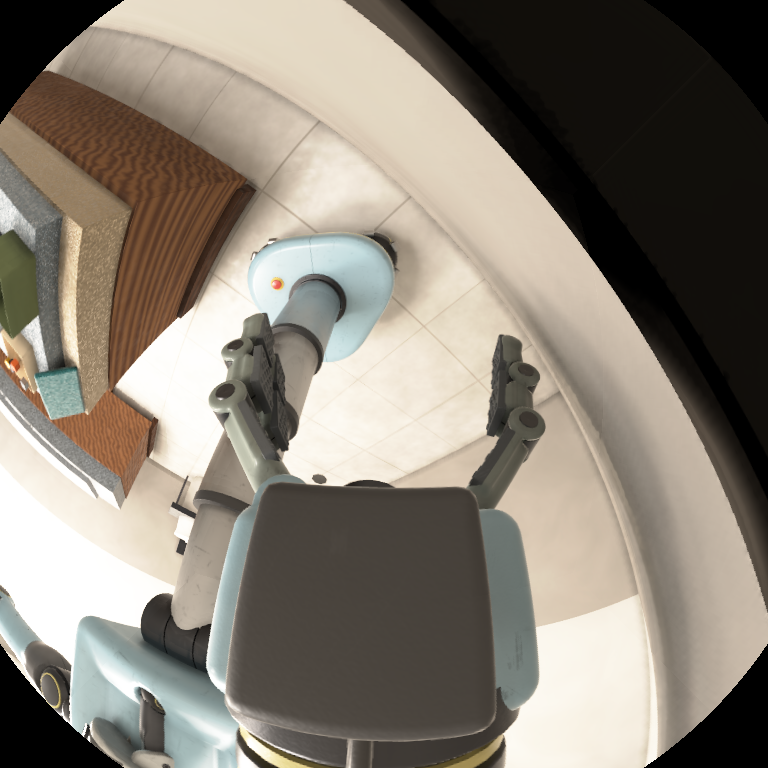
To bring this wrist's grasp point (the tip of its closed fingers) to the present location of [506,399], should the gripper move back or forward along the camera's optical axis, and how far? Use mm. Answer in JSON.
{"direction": "back", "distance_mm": 44}

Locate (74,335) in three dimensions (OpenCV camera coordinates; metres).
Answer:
(-0.739, -0.116, 0.361)

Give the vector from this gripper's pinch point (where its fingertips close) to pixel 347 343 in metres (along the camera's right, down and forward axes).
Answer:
(-0.131, -0.125, 0.842)

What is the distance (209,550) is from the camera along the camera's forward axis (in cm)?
26.4

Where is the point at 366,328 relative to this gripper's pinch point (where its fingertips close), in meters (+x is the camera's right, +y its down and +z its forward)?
(-0.061, -0.170, 0.801)

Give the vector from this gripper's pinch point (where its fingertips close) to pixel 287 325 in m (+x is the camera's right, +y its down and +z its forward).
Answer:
(-0.219, -0.112, 0.453)

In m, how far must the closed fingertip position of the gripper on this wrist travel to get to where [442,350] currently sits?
1.20

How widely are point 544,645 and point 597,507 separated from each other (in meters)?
0.70

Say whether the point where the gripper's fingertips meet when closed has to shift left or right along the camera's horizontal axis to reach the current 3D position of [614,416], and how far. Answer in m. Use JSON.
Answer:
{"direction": "right", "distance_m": 0.039}

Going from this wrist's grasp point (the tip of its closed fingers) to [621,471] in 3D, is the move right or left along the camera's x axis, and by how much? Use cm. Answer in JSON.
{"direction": "right", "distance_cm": 7.1}

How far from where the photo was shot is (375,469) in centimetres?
203.7

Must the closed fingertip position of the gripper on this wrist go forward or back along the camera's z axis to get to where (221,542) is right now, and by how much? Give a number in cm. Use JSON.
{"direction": "forward", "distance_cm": 13.5}

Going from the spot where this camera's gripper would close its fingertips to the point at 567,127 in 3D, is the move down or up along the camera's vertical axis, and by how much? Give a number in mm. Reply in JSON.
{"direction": "up", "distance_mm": 61}

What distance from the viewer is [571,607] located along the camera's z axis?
74.2 centimetres

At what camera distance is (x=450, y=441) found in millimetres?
1785

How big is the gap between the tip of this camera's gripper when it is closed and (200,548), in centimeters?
35.2

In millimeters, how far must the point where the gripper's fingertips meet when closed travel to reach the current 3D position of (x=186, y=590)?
374

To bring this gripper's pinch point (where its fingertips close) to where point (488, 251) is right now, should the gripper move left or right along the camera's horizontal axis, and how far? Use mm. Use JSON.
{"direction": "right", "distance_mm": 32}

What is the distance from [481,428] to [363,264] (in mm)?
1302

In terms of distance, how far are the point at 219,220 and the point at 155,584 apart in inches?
124.99
